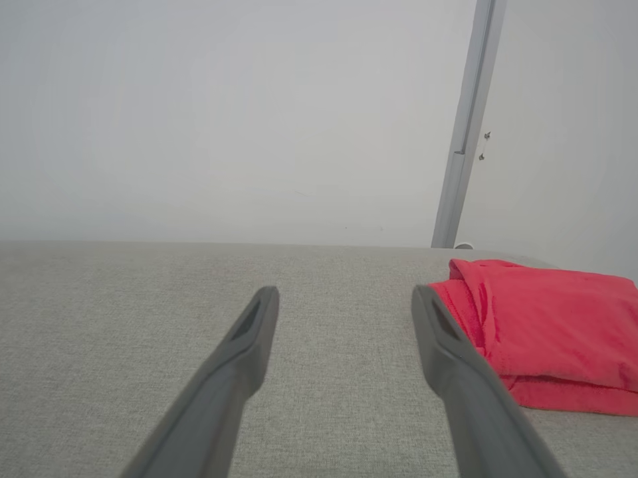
Camera distance of point (77, 146)? (in mm) Roughly is fine. Just the number.
552
I'd like the distance from the camera to point (18, 115). (in mm) Roughly is fine. Just the number.
528
Please identify which of point (131, 419) and point (552, 131) is nearest the camera.
point (131, 419)
how far is point (77, 146) from point (552, 131) in real life
(in mm) Roughly is fine. Just the number.
838
What depth does the camera see point (504, 180) at? (in mm) Roughly is fine. Just the number.
632
What distance is there between point (18, 115) and point (252, 43)? (in mm) Roughly is fine. Just the number.
393
